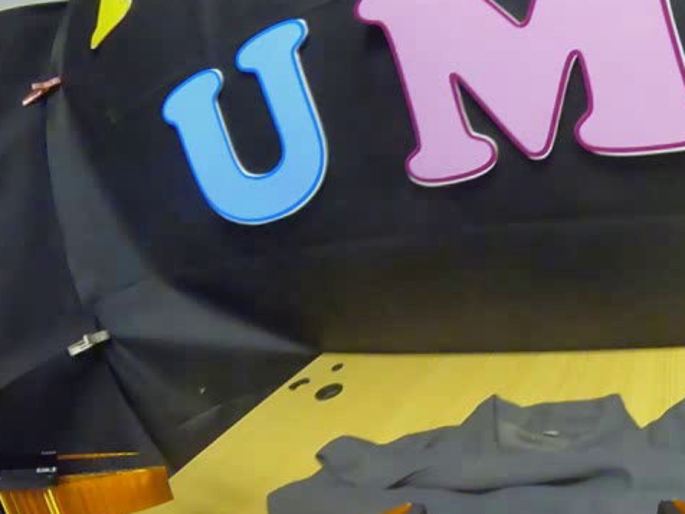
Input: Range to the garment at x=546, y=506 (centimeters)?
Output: ~32.6 cm.
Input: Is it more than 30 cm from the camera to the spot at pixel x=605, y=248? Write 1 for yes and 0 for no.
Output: 1
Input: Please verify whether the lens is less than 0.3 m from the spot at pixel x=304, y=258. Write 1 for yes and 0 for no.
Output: 0
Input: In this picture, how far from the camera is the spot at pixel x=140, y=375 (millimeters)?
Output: ~994 mm.
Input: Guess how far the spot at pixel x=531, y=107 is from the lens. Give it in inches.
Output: ~16.8 in.
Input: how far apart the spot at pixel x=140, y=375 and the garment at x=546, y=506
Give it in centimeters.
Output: ~94.5 cm.
